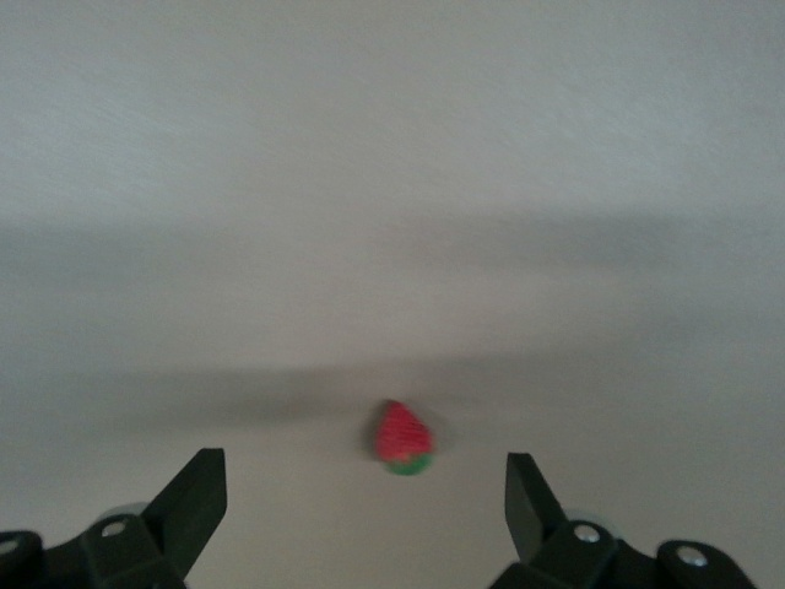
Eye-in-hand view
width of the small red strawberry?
0.033m
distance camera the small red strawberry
0.251m
